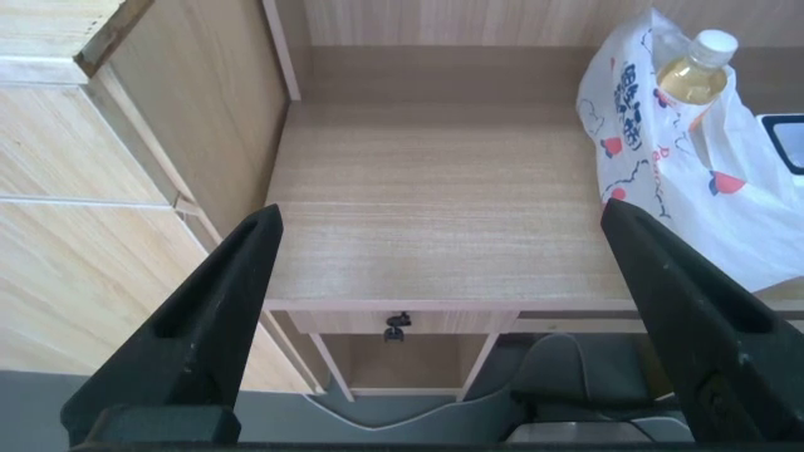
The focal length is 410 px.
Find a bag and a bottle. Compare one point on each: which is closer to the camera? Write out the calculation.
Bag: pixel (707, 177), depth ~ 31.6 cm
Bottle: pixel (694, 77), depth ~ 38.2 cm
Depths: 31.6 < 38.2
Closer to the camera: bag
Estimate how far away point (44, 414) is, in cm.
94.0
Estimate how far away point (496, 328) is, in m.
0.494
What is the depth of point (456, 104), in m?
0.546
